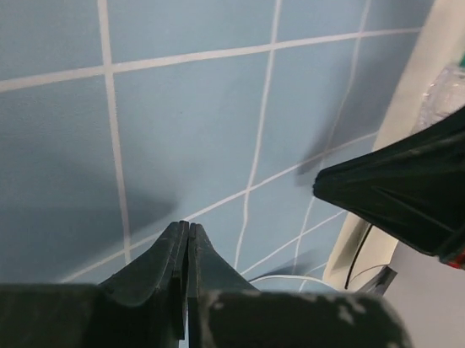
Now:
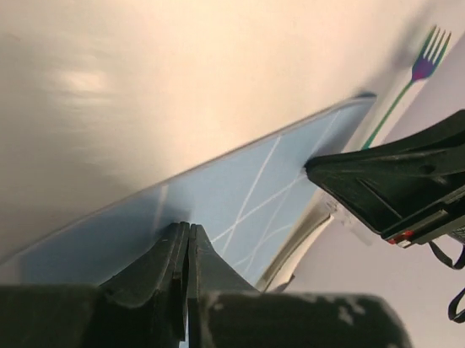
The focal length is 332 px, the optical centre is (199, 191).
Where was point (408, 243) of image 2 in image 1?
out of view
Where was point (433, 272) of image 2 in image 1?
out of view
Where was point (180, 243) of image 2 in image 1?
on the gripper
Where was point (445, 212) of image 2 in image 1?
out of view
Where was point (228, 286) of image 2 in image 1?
on the gripper
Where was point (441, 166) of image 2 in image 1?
out of view
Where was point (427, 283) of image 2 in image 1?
out of view
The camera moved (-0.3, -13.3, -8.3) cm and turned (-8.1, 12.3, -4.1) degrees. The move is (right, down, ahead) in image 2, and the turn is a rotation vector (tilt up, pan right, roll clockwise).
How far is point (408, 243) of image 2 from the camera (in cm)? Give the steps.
Same point in image 1: out of view, so can't triangulate
Depth by eye: about 25.9 cm
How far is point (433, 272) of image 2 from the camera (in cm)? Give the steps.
Same point in image 1: out of view, so can't triangulate
Depth by eye: about 70.5 cm
